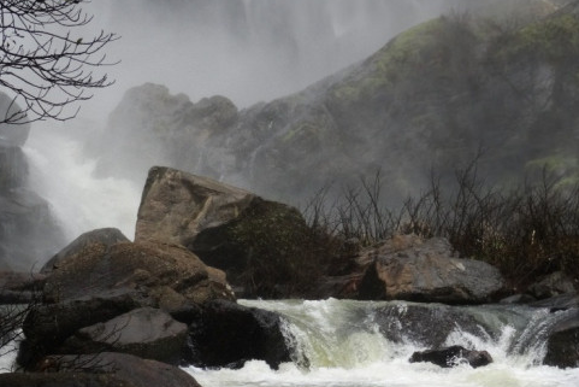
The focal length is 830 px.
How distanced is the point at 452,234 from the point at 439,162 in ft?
50.2

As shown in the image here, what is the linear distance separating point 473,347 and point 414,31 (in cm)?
2342

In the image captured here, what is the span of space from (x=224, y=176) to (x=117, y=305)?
2375cm

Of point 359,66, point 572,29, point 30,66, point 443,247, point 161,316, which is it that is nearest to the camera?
point 30,66

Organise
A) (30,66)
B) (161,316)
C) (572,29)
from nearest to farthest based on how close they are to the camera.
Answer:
(30,66) → (161,316) → (572,29)

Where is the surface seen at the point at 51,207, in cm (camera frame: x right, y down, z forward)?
(-830, 50, 2943)

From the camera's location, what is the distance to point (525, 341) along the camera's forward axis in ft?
29.1

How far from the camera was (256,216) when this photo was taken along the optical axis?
40.2 feet

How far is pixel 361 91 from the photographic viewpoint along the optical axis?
2996 centimetres

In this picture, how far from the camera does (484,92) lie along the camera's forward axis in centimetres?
2789

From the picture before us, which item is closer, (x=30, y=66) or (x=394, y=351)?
(x=30, y=66)

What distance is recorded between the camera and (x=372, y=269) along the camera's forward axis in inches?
442

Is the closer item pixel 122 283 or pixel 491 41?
pixel 122 283

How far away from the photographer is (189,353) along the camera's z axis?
8.31 meters

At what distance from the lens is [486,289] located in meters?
10.6

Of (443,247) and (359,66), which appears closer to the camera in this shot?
(443,247)

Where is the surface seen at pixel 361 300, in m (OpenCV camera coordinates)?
(0.93, 1.38, 10.71)

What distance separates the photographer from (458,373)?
26.8 feet

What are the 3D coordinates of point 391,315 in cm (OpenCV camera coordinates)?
(117, 139, 954)

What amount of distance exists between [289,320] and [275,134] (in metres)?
22.4

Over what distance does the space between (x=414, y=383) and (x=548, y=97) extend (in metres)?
20.4

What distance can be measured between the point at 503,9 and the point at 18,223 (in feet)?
62.1

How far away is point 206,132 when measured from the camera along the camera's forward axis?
3572 cm
